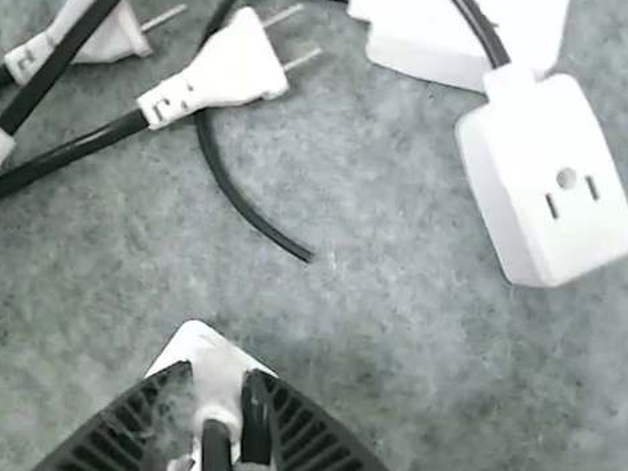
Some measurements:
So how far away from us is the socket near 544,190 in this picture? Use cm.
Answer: about 15.4 centimeters
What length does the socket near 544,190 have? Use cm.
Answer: about 5.7 centimeters
